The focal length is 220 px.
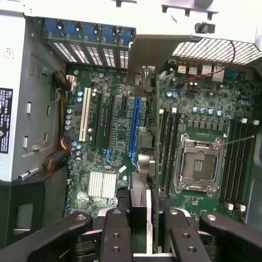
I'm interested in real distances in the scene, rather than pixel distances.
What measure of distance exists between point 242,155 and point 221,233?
0.308m

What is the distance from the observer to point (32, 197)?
232 millimetres

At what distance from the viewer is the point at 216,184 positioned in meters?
0.364

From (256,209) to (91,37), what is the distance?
0.354 meters

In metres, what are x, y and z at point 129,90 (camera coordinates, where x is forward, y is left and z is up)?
(0.356, 0.002, 0.066)

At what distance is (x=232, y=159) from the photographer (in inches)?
14.15

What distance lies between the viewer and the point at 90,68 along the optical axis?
13.90 inches

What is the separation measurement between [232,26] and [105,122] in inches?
8.73

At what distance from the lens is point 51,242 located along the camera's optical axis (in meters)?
0.083

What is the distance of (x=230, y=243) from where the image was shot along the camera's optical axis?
93mm

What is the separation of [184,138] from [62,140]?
0.196 metres

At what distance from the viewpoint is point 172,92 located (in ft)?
1.173

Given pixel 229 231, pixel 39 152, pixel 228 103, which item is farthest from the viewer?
pixel 228 103

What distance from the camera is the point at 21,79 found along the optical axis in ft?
0.699

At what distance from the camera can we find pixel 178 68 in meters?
0.342

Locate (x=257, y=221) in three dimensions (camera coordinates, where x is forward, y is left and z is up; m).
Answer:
(0.338, -0.200, -0.144)

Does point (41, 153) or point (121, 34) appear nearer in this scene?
point (121, 34)

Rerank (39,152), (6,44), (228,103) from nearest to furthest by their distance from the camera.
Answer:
(6,44) < (39,152) < (228,103)

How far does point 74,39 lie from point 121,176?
22.0cm

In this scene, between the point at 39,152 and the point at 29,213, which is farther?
the point at 39,152

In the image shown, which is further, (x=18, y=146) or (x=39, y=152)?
(x=39, y=152)

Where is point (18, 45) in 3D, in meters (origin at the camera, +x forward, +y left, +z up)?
(0.207, 0.110, 0.083)

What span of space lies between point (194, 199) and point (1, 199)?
0.288 m
